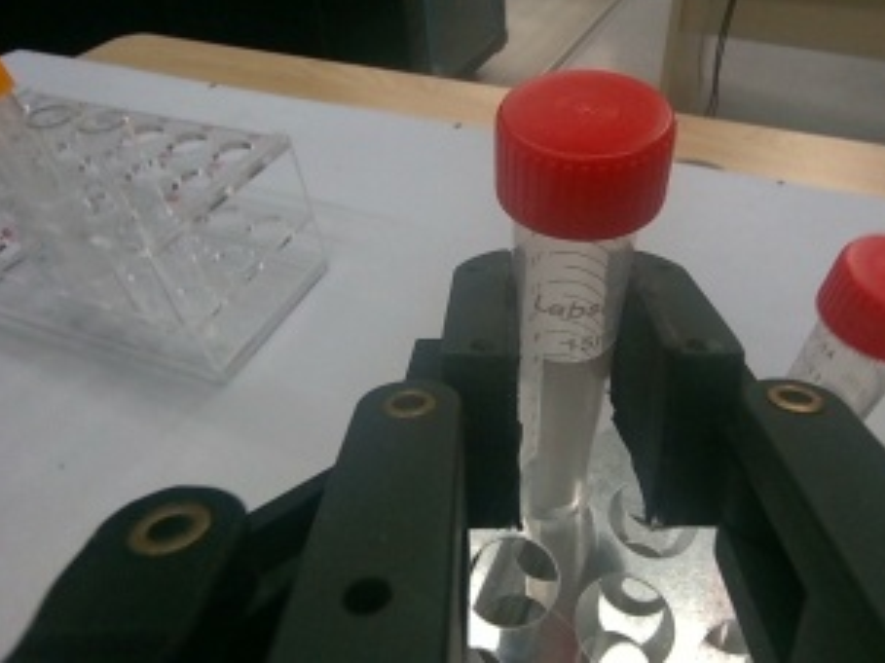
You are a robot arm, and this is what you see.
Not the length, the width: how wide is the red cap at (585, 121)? roughly 0.019 m
